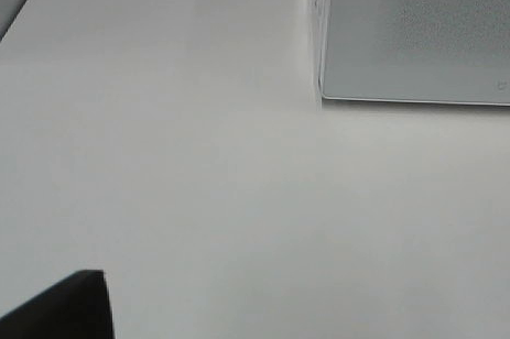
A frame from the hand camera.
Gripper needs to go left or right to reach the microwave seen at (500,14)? Right.
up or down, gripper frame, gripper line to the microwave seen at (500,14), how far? 31 mm up.
